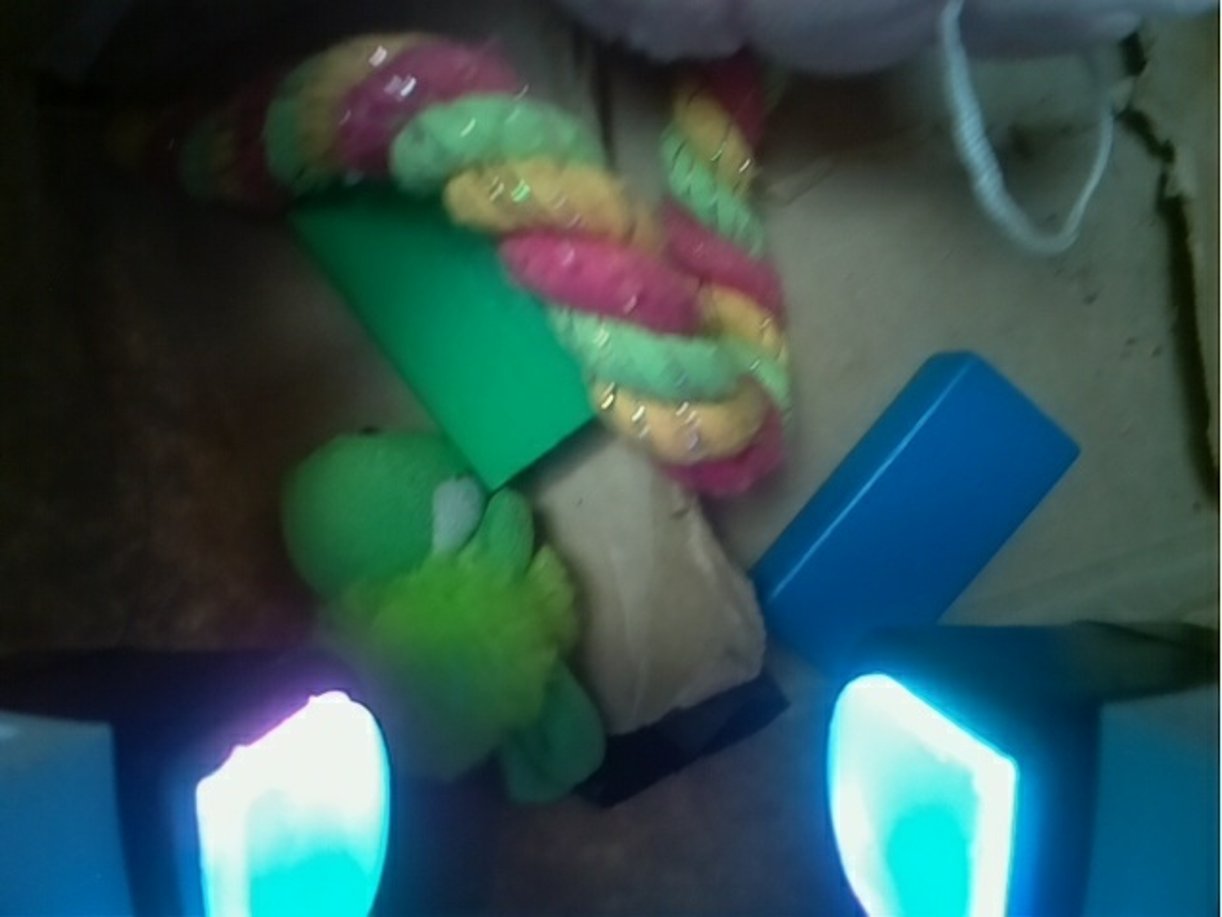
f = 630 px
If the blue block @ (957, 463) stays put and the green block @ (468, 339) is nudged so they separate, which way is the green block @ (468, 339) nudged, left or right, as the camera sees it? Left.
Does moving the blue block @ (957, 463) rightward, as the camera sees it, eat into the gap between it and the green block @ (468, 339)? No.
